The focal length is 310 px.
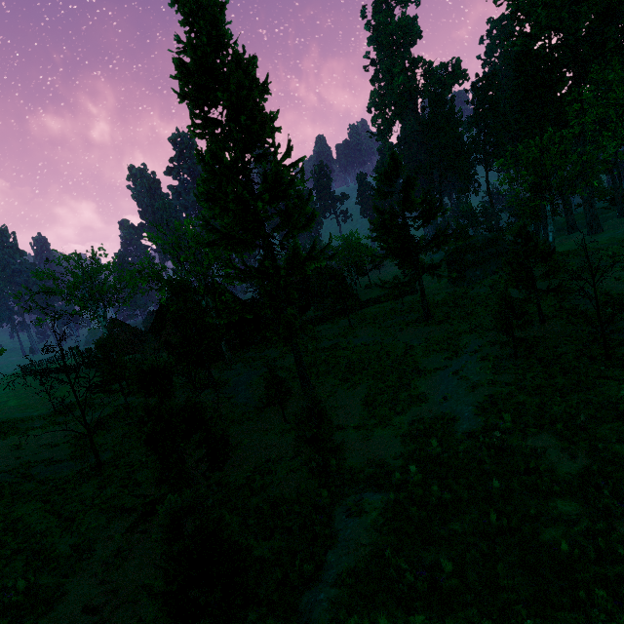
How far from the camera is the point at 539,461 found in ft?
30.3

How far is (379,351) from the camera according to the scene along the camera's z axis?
24766 millimetres

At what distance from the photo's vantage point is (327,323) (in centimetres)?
3606

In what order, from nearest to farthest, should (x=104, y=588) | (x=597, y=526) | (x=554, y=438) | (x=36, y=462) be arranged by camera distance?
(x=597, y=526)
(x=104, y=588)
(x=554, y=438)
(x=36, y=462)

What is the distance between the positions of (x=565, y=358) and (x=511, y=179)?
19.5 metres

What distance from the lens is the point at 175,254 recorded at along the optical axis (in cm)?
2702

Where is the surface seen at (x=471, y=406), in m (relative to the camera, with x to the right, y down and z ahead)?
(7.07, 4.17, 13.84)

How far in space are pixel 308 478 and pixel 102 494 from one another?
352 inches

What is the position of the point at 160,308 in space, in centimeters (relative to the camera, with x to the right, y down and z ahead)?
(-2282, -51, 4697)

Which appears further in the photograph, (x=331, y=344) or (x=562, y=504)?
(x=331, y=344)

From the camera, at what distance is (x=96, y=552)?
10570 millimetres

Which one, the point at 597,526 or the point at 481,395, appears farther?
the point at 481,395

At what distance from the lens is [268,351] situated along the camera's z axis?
1211 inches

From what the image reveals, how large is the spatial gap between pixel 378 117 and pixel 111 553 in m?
74.7

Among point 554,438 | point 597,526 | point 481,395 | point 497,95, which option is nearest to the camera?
point 597,526

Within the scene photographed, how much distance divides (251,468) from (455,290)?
29.2 m

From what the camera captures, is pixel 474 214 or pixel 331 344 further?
pixel 474 214

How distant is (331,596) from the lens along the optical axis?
6.25m

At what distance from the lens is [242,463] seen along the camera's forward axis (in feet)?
48.2

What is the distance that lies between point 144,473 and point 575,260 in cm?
3307

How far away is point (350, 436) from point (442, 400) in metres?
4.90

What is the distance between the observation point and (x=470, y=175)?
59625 millimetres

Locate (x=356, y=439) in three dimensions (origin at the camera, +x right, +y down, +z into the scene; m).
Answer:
(2.12, 6.08, 14.91)
